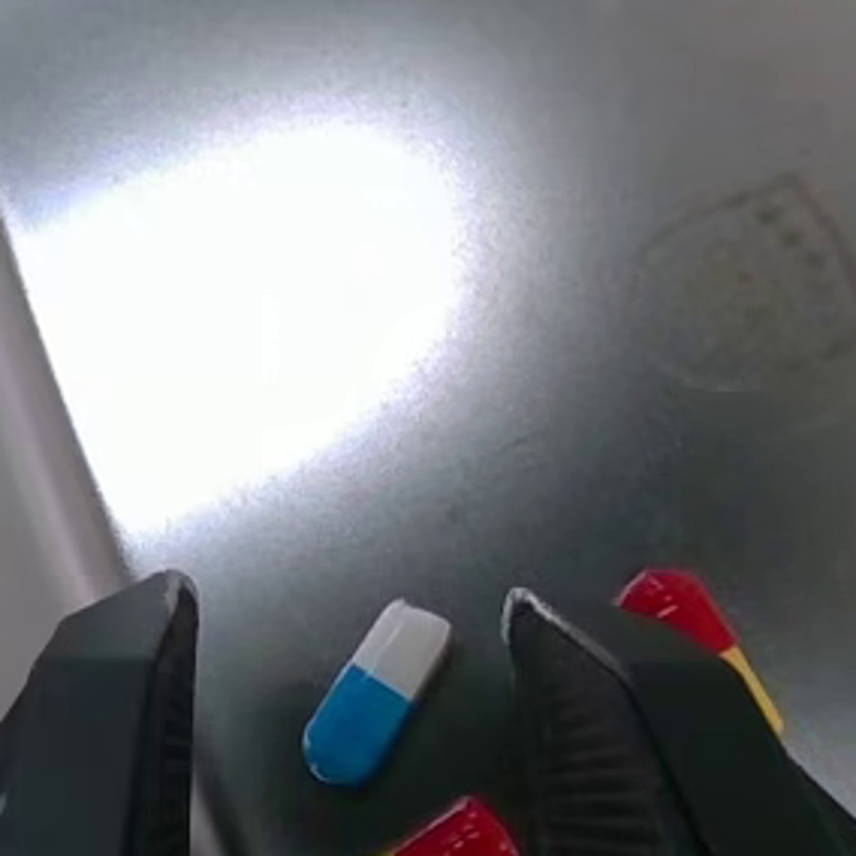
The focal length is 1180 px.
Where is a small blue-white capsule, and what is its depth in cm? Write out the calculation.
Pixel: (378, 685)
Endpoints: (323, 778), (425, 614)
Apparent size = √((425 − 323)² + (778 − 614)²) = 193 px
True size ≈ 2.0 cm
Distance = focal length × true size ÷ apparent size = 1180 × 2.0 ÷ 193 = 12.2 cm
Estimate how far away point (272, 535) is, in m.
0.127
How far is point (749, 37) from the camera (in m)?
0.131
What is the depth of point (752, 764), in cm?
6.9
